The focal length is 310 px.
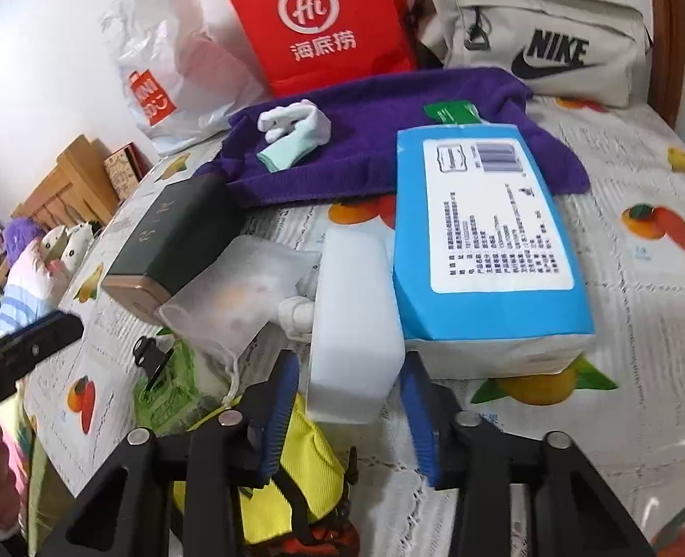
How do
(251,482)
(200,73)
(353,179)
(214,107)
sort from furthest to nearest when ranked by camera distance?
(214,107) > (200,73) > (353,179) > (251,482)

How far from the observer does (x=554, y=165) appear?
19.4 centimetres

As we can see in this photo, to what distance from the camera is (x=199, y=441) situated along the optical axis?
0.065 m

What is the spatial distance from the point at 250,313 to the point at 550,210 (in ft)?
0.611

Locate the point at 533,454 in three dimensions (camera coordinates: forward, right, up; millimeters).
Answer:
(61, 50, -46)

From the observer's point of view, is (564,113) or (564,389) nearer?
(564,389)

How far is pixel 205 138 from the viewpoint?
463 mm

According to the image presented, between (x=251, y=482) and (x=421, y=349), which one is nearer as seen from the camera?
(x=251, y=482)

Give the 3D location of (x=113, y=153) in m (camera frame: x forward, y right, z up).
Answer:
(0.736, -0.731, 0.398)

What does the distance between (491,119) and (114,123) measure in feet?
3.090

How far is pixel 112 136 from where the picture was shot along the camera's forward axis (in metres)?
0.680

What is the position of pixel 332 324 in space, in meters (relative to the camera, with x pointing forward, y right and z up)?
(0.104, -0.003, -0.015)

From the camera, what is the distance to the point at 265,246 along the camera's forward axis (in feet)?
0.800

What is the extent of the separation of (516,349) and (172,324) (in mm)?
198

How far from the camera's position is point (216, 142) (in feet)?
1.469

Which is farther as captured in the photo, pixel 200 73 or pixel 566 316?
pixel 200 73

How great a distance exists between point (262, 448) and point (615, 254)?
23.8 cm

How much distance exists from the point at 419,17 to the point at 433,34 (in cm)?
5.4

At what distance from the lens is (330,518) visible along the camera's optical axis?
0.115 metres

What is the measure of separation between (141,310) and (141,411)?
0.088 meters

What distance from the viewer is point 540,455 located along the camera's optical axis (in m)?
0.059

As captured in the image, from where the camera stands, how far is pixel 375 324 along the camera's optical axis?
10.3 cm

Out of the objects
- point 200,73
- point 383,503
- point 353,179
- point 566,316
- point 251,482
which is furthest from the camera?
point 200,73
